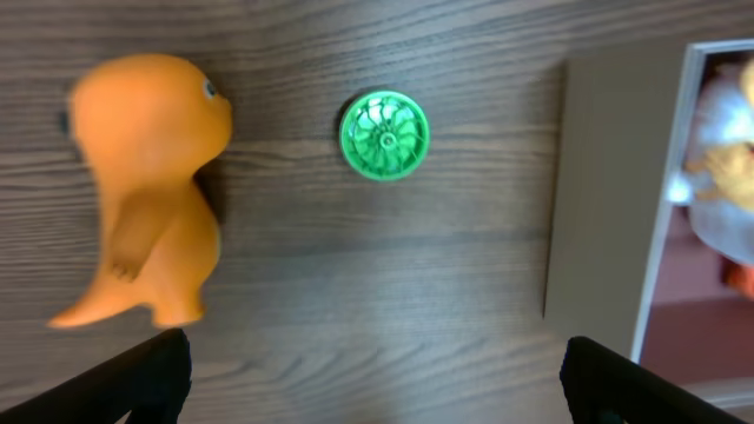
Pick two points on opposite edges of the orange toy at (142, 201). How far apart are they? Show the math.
Actual size ≈ 12.5 cm
Edge pixels: (133, 305), (155, 54)
Size in the image = √((155 − 133)² + (305 − 54)²) = 252 px
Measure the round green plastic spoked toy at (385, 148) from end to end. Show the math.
Actual size ≈ 5.0 cm
Edge pixels: (385, 91), (385, 180)
Size in the image = 180 − 91 = 89 px
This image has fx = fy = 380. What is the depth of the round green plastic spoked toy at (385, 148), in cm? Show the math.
Depth = focal length × actual size / size in the image = 380 × 5.0 / 89 = 21.3 cm
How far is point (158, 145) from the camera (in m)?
0.176
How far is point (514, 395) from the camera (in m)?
0.320
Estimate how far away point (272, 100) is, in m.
0.227
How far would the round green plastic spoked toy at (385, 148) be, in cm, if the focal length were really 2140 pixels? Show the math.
Depth = focal length × actual size / size in the image = 2140 × 5.0 / 89 = 120.2 cm
